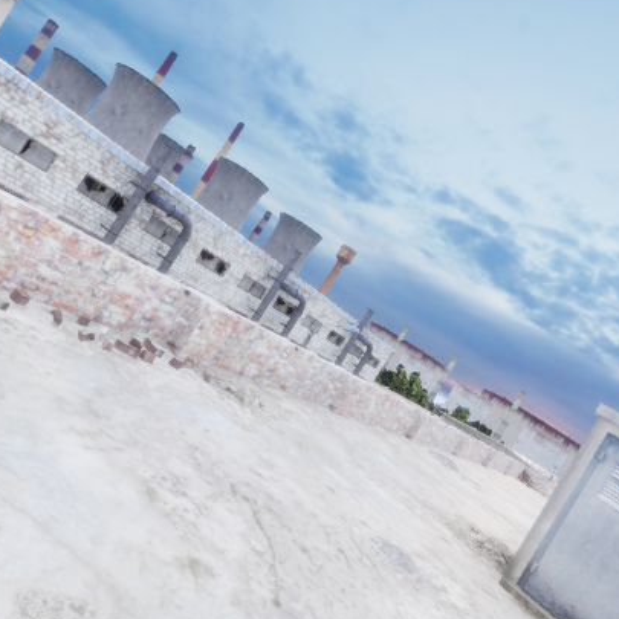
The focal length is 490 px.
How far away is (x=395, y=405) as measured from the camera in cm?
1230

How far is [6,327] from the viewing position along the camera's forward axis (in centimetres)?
373

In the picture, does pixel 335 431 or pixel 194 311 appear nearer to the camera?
pixel 194 311

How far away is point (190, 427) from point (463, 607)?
2799mm

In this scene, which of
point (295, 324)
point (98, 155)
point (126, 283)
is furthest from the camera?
point (295, 324)

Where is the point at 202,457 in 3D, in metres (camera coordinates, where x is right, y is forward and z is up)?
(-0.85, 3.86, -1.14)

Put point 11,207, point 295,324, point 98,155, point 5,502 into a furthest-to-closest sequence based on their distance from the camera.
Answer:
point 295,324 > point 98,155 > point 11,207 > point 5,502

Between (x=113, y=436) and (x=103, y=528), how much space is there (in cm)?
97

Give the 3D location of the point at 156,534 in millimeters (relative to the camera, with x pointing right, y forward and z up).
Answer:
(-807, 2595, -1160)

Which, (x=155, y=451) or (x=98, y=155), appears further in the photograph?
(x=98, y=155)

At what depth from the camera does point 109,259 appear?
5.14 metres

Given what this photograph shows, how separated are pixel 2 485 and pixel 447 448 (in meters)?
16.1

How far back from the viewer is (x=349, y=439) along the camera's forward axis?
8360mm

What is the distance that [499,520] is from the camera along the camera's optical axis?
404 inches

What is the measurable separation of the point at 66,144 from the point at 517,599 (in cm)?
2405

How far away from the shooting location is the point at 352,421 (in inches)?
411

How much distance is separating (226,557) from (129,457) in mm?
865

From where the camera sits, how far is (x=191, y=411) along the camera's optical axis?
4.68 meters

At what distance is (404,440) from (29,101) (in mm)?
20649

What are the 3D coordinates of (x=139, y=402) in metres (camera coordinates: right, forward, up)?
(-1.43, 4.06, -0.77)

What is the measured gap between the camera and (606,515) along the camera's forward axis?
5.65 metres

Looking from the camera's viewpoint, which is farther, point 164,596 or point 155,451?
point 155,451

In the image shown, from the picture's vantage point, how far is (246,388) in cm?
637
